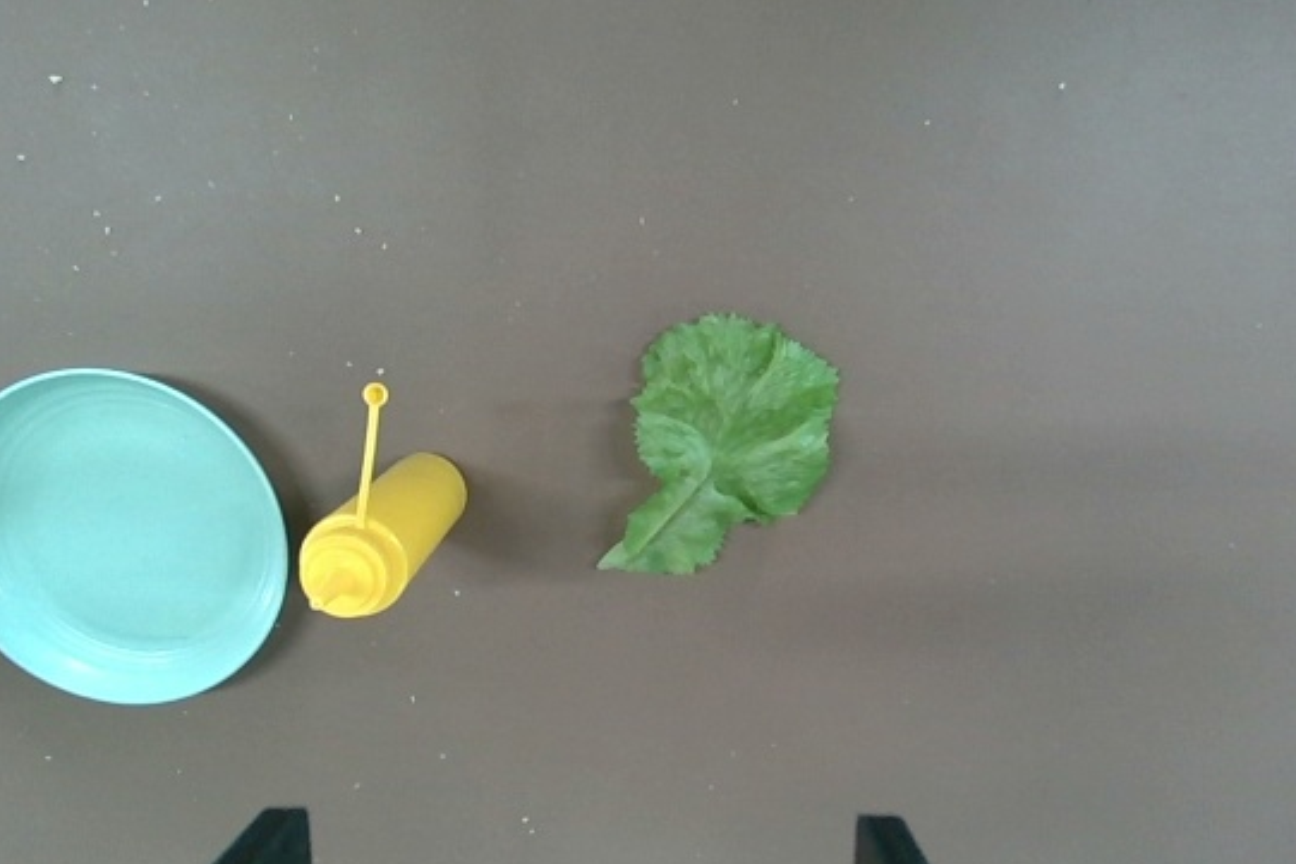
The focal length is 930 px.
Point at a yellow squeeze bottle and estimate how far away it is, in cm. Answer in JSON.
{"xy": [362, 556], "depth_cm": 39.3}
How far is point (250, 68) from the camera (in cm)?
48.5
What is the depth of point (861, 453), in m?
0.536
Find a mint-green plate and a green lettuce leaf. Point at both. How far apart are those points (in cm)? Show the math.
Mint-green plate: at (106, 520), depth ≈ 53.9 cm
Green lettuce leaf: at (734, 405), depth ≈ 51.9 cm
Offset across the image ≈ 37.1 cm
Depth offset = 53.9 - 51.9 = 2.0 cm
Distance = sqrt(offset across the image^2 + depth offset^2) = sqrt(37.1^2 + 2.0^2) = 37.2 cm
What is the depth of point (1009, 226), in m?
0.506
